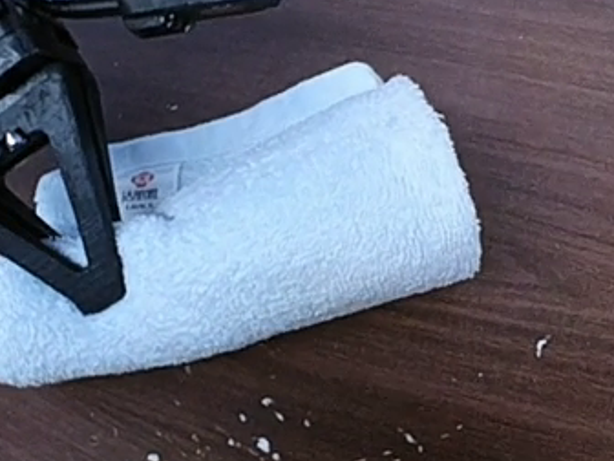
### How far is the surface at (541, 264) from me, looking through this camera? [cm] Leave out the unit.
22

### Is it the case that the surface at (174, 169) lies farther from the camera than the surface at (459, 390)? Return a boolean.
true

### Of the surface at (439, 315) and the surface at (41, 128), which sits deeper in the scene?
surface at (439, 315)

